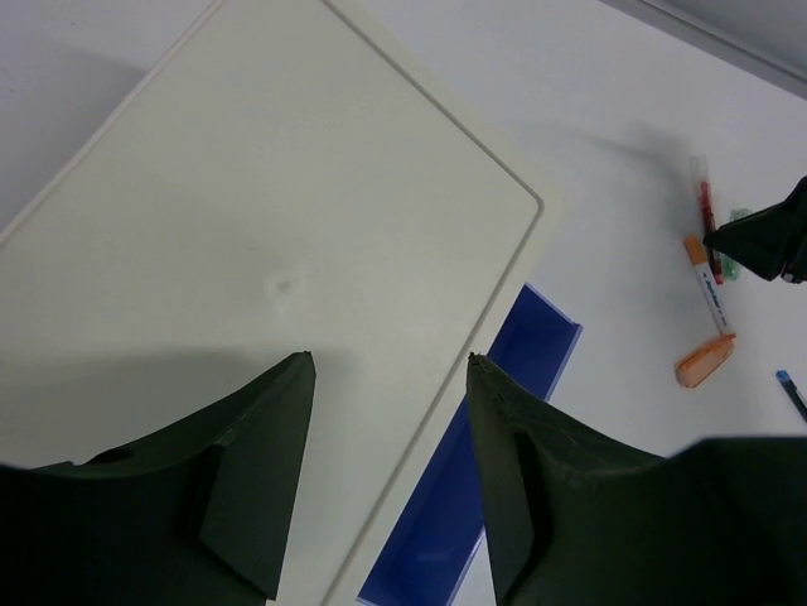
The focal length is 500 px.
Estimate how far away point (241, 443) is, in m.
0.091
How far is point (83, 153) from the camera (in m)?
0.163
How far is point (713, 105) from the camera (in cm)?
55.1
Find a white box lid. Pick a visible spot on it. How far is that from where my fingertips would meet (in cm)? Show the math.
Where the fingertips would meet: at (385, 365), depth ≈ 14.9 cm
White box lid: at (276, 227), depth ≈ 18.7 cm
Ahead = object depth - fingertip depth = 18.7 - 14.9 = 3.8 cm
Right of the fingertips ≈ -4.3 cm
Down from the fingertips ≈ -4.7 cm
Distance = √(ahead² + right² + down²) = √(3.8² + (-4.3)² + (-4.7)²) = 7.4 cm
